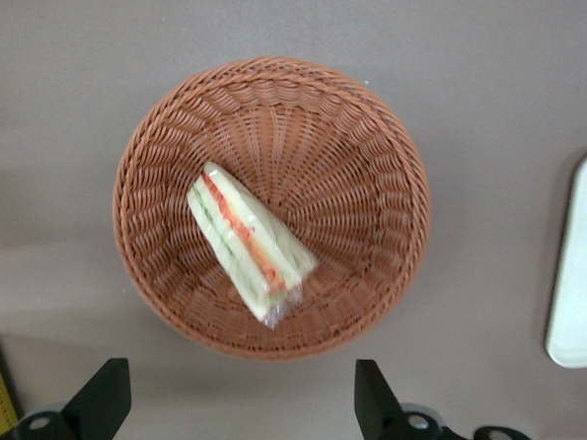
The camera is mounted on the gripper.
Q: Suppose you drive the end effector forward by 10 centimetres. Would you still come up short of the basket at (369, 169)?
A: yes
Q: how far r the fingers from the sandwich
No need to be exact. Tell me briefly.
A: That's about 16 centimetres.
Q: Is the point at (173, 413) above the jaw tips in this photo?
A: No.
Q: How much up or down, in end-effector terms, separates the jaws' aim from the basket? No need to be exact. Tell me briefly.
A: Approximately 9 centimetres up.
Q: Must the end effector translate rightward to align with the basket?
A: yes
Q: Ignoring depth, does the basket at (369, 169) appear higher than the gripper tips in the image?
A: Yes.
